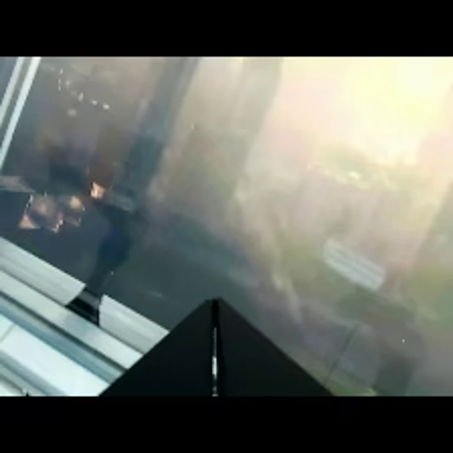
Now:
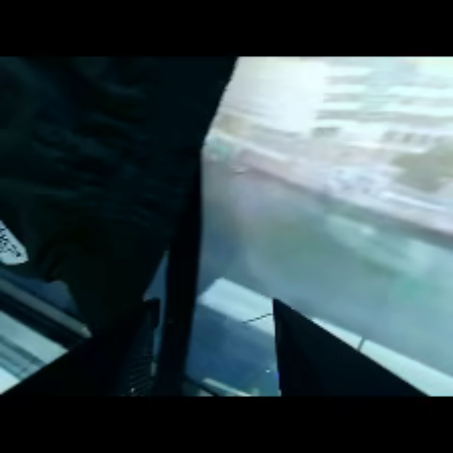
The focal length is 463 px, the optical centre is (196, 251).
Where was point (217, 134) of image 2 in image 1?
[244, 186]
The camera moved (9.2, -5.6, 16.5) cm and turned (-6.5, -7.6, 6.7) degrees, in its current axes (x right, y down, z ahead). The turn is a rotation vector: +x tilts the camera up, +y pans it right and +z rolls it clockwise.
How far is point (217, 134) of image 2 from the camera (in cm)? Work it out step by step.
Match in image 1: (244, 186)
Lens distortion: small
With the camera's turn undone = (244, 186) rotated by (6.5, 7.6, -6.7) degrees = (298, 120)
Parallax in x = 298 - 217 = 81 px
Pixels from centre = 298 - 196 = 102 px
Depth = (focal length * move right - pixels from centre * move ahead) / parallax = (463 * 9.2 - 102 * 16.5) / 81 = (4259.6 - 1683) / 81 = 2576.6 / 81 = 31.8 cm
